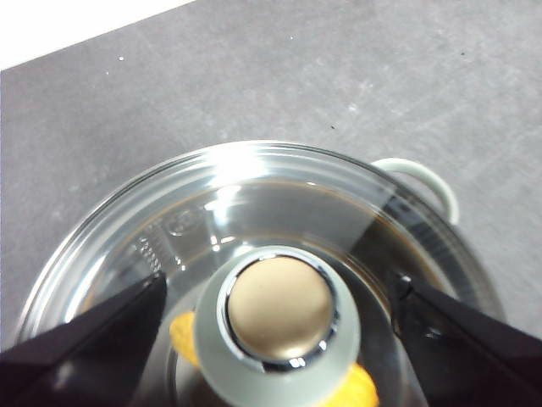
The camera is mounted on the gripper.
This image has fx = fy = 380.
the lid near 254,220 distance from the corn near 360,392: 12.6 cm
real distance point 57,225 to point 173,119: 16.3 cm
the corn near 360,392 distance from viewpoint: 22.8 cm
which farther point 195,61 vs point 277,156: point 195,61
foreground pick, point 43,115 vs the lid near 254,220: the lid near 254,220
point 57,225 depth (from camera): 36.7 cm
